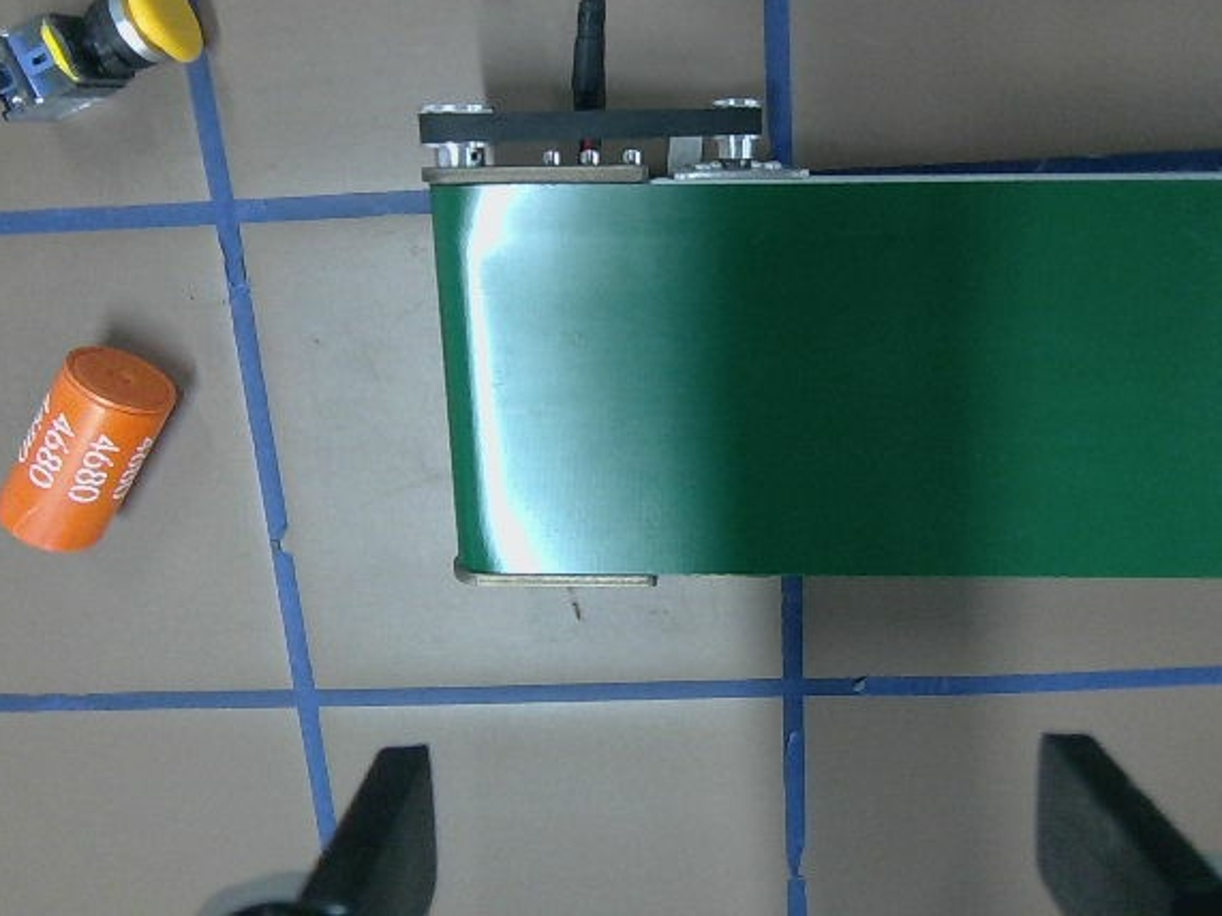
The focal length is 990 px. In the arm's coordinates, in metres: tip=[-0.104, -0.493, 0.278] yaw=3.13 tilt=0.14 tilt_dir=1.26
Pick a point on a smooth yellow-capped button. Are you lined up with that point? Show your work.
Smooth yellow-capped button: at (161, 16)
Where the gripper would land: (709, 420)
Error right in the image: about -0.209 m
Error up in the image: about 0.154 m
Image right, in the arm's axes = (cos(yaw), sin(yaw)) = (cos(3.13), sin(3.13)) = (-1.000, 0.012)
Image up, in the arm's axes = (-sin(yaw), cos(yaw)) = (-0.012, -1.000)
Move = error right * image right + error up * image up = -0.209 * (-1.000, 0.012) + 0.154 * (-0.012, -1.000) = (0.207, -0.157) m
Goal = tip + move = (-0.104, -0.493) + (0.207, -0.157) = (0.103, -0.650) m
Length of the move = sqrt(0.207^2 + (-0.157)^2) = 0.260 m
Lined up (within 0.02 m)? 0.260 >= 0.02, so no
